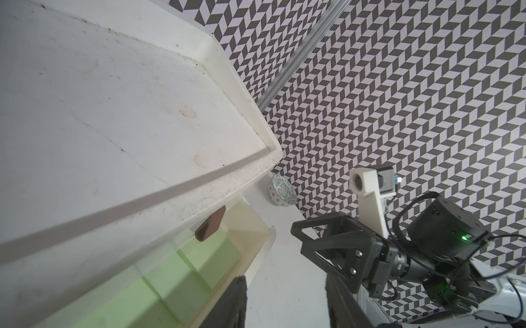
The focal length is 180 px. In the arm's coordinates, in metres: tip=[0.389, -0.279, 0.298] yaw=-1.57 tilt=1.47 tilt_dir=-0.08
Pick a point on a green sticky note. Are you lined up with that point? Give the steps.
Green sticky note: pixel (172, 280)
Spot straight below the gripper: (237, 307)
Offset right in the image ≈ -0.015 m
Offset up in the image ≈ 0.065 m
Image right, in the arm's axes = (cos(yaw), sin(yaw)) = (cos(-1.57), sin(-1.57)) = (0.001, -1.000)
Image up, in the arm's axes = (-sin(yaw), cos(yaw)) = (1.000, 0.001)
Move = offset right × image right + offset up × image up = -0.015 × (0.001, -1.000) + 0.065 × (1.000, 0.001) = (0.065, 0.015) m
Goal = tip + move = (0.389, -0.279) + (0.065, 0.015) = (0.454, -0.264) m
Distance to move = √(0.065² + 0.015²) = 0.067 m
Lined up (within 0.02 m)? 0.067 ≥ 0.02, so no
